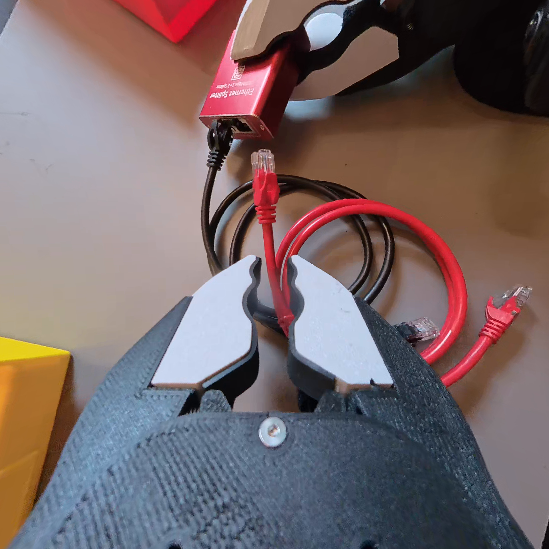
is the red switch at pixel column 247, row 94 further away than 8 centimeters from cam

yep

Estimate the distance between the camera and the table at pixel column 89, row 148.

20.6 centimeters

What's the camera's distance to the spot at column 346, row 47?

13.7 centimeters

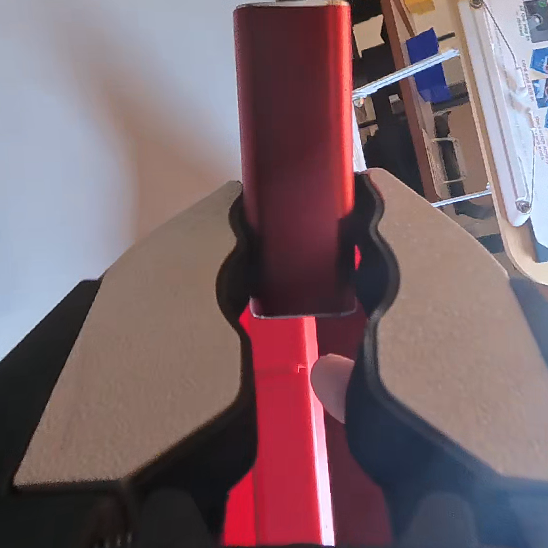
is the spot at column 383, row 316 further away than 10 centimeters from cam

nope

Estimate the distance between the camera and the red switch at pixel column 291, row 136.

10.5 centimeters

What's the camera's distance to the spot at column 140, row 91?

23.2 centimeters

